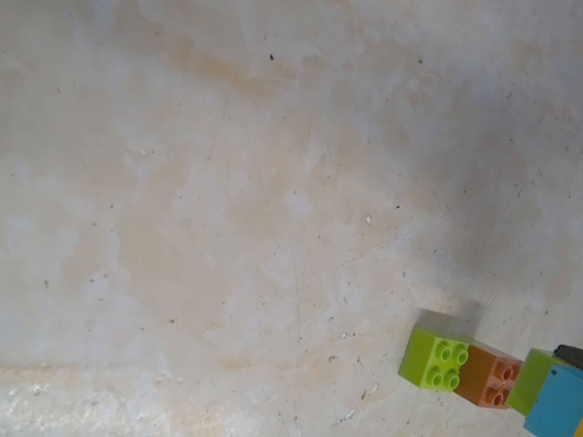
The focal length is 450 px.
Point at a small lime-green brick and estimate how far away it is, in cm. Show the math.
Position in the image: (433, 355)
Edge pixels: (404, 353), (460, 369)
Size in pixels = √((460 - 404)² + (369 - 353)²) = 58 px
Actual size ≈ 3.6 cm
Distance = focal length × actual size / size in pixels = 450 × 3.6 / 58 = 27.9 cm
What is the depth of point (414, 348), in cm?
28.5
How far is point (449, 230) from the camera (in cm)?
28.0
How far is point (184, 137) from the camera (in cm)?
19.7
